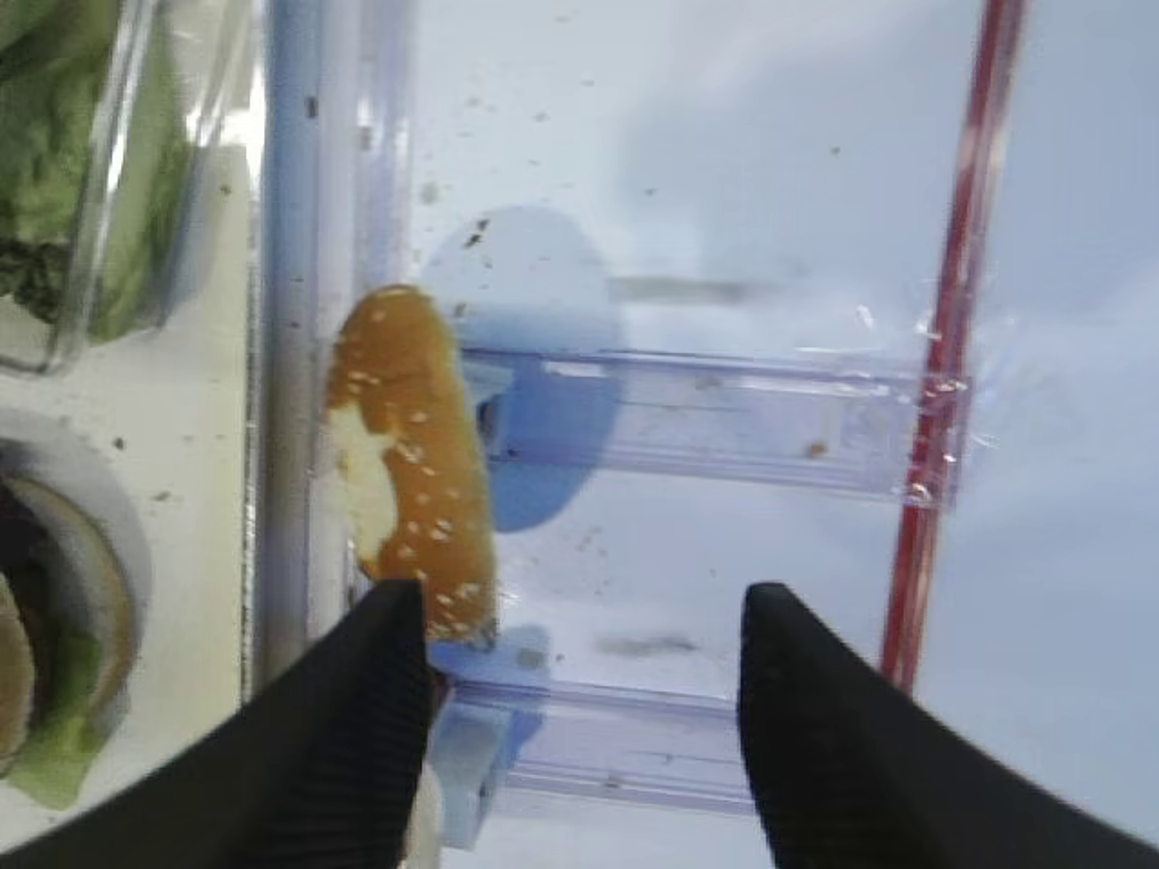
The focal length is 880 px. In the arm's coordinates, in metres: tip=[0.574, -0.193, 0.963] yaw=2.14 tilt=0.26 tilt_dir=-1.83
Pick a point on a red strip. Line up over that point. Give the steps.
Red strip: pixel (938, 408)
Spot straight below the gripper: (667, 427)
Error right in the picture ≈ 0.076 m
Error up in the picture ≈ 0.008 m
Picture right, in the arm's axes = (cos(yaw), sin(yaw)) = (cos(2.14), sin(2.14)) = (-0.539, 0.842)
Picture up, in the arm's axes = (-sin(yaw), cos(yaw)) = (-0.842, -0.539)
Move = error right × picture right + error up × picture up = 0.076 × (-0.539, 0.842) + 0.008 × (-0.842, -0.539) = (-0.048, 0.060) m
Target = tip + move = (0.574, -0.193) + (-0.048, 0.060) = (0.526, -0.133) m
Distance to move = √((-0.048)² + 0.060²) = 0.077 m
Lined up before the move (within 0.02 m)? 0.077 ≥ 0.02, so no
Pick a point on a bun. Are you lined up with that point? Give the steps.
Bun: pixel (401, 408)
Spot straight below the gripper: (667, 427)
Error right in the picture ≈ -0.051 m
Error up in the picture ≈ 0.018 m
Picture right, in the arm's axes = (cos(yaw), sin(yaw)) = (cos(2.14), sin(2.14)) = (-0.539, 0.842)
Picture up, in the arm's axes = (-sin(yaw), cos(yaw)) = (-0.842, -0.539)
Move = error right × picture right + error up × picture up = -0.051 × (-0.539, 0.842) + 0.018 × (-0.842, -0.539) = (0.012, -0.053) m
Target = tip + move = (0.574, -0.193) + (0.012, -0.053) = (0.586, -0.246) m
Distance to move = √(0.012² + (-0.053)²) = 0.054 m
Lined up (within 0.02 m)? 0.054 ≥ 0.02, so no
